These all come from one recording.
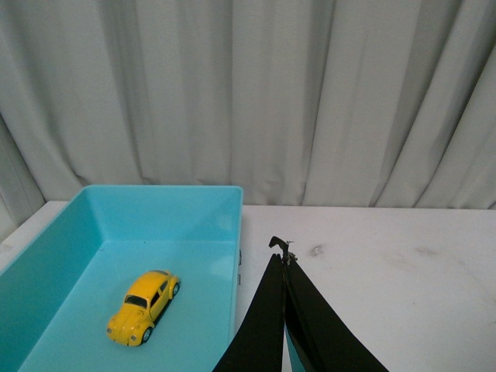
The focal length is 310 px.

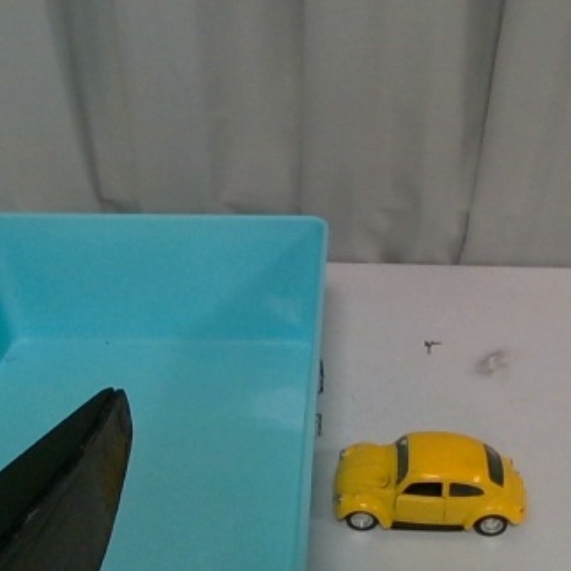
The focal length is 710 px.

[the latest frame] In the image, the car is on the right.
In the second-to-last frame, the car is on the left.
